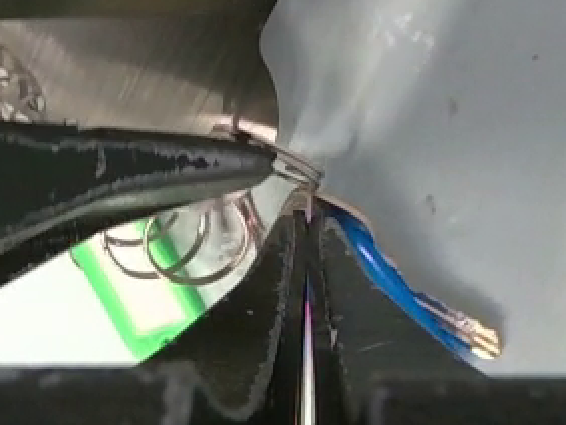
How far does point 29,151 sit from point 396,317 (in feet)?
0.157

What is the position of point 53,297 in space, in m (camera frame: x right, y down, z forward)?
(-0.059, 0.021, 0.206)

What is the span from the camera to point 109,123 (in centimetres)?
17.9

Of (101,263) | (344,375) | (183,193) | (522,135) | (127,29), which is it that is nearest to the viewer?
(344,375)

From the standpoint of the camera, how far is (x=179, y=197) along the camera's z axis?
0.122 m

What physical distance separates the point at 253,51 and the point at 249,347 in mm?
86

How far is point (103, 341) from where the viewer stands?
20.5 centimetres

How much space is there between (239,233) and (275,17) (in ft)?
0.159

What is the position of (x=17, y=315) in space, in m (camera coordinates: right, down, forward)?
(-0.070, 0.027, 0.213)

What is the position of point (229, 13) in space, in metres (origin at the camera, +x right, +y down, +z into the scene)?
(-0.011, -0.041, 0.157)

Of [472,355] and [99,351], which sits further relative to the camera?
[99,351]

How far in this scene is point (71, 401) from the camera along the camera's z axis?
0.035 metres

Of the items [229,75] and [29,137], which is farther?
[229,75]

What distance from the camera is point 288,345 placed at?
92 millimetres

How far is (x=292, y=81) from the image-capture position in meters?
0.159

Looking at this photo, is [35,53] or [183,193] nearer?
[183,193]

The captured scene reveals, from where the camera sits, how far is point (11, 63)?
18.3 cm

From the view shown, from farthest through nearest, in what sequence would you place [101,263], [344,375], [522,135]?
[101,263] > [522,135] > [344,375]

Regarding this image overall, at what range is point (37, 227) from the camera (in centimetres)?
9.4

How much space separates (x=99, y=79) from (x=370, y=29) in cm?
6.4

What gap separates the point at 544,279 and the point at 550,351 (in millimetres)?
16

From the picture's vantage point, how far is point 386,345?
0.087 metres

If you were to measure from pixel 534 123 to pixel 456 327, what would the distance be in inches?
1.81
